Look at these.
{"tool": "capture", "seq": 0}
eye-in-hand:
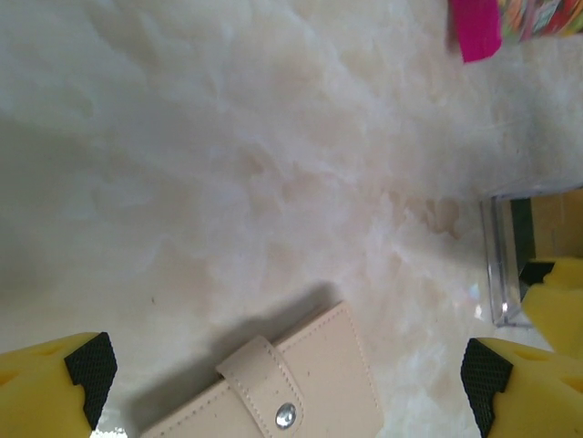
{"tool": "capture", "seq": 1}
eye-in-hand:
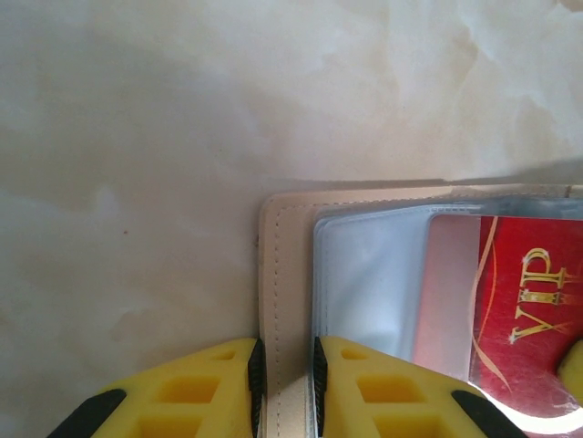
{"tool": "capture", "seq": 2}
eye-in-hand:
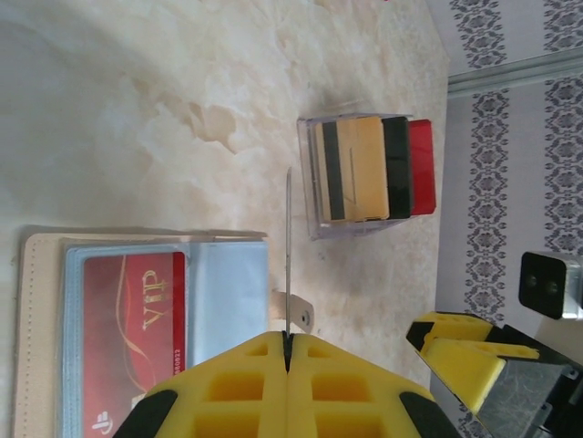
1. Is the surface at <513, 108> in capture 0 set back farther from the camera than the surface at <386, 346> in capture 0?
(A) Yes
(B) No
(A) Yes
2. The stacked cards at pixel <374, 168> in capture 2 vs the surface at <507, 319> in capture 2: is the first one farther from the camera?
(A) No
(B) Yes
(A) No
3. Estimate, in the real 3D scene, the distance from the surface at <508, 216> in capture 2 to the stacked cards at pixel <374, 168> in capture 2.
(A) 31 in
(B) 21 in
(B) 21 in
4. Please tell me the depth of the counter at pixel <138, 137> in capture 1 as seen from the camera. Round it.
3 in.
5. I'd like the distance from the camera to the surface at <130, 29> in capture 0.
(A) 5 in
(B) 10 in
(A) 5 in
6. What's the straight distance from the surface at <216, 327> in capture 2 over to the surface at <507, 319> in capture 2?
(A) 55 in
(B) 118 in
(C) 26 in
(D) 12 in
(C) 26 in
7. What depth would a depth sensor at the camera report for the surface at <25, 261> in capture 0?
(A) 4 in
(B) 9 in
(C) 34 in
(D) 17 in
(A) 4 in
